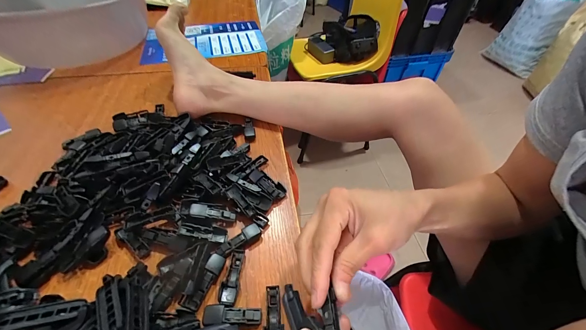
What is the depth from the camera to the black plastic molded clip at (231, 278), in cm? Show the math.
Edges: (239, 249), (225, 306)
Actual size across the line of sight ≈ 5.8 cm
Size in the image = √((239 - 225)² + (306 - 249)²) = 59 px
Focal length ≈ 250 px
Distance = focal length × actual size / size in the image = 250 × 5.8 / 59 = 24.6 cm
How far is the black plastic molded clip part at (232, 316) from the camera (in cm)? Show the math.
Edges: (203, 314), (261, 314)
Actual size across the line of sight ≈ 5.3 cm
Size in the image = 261 - 203 = 58 px
Distance = focal length × actual size / size in the image = 250 × 5.3 / 58 = 22.8 cm
